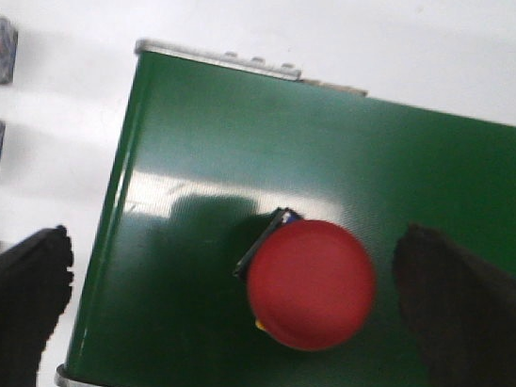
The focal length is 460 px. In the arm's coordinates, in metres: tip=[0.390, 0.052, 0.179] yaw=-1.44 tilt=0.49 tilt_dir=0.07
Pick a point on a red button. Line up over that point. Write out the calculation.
Red button: at (312, 277)
Where the gripper would land: (222, 253)
Gap right in the image ≈ 0.026 m
Gap up in the image ≈ 0.000 m
Image right, in the arm's axes = (cos(yaw), sin(yaw)) = (cos(-1.44), sin(-1.44)) = (0.130, -0.991)
Image up, in the arm's axes = (-sin(yaw), cos(yaw)) = (0.991, 0.130)
Move = gap right × image right + gap up × image up = 0.026 × (0.130, -0.991) + 0.000 × (0.991, 0.130) = (0.003, -0.026) m
New position = tip + move = (0.390, 0.052) + (0.003, -0.026) = (0.393, 0.026) m
Length of the move = √(0.003² + (-0.026)²) = 0.026 m
Lined up before the move (within 0.02 m)? 0.026 ≥ 0.02, so no
